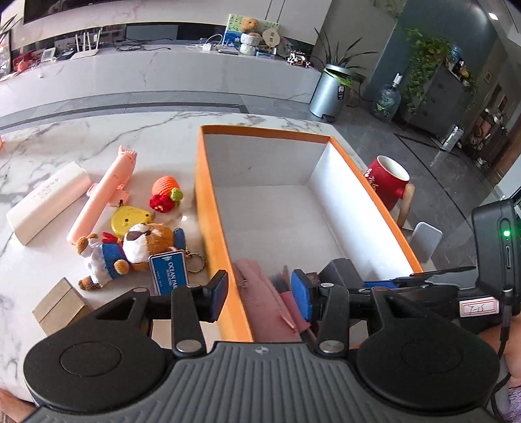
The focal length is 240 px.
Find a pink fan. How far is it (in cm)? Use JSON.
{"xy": [104, 192], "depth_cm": 28.8}
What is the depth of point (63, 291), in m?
0.172
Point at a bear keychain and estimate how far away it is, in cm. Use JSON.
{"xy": [137, 251], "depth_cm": 23.0}
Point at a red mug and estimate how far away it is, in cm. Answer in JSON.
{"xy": [387, 182], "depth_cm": 41.6}
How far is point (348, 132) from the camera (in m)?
1.729
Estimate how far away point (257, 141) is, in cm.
34.4
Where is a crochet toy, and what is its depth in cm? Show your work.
Location: (166, 194)
Edges: (162, 213), (171, 176)
Size in the image = √((171 − 162)² + (213 − 176)²) = 38 px
Physical size ≈ 5.3 cm
Distance = focal length × physical size ÷ size in the image = 240 × 5.3 ÷ 38 = 33.5 cm
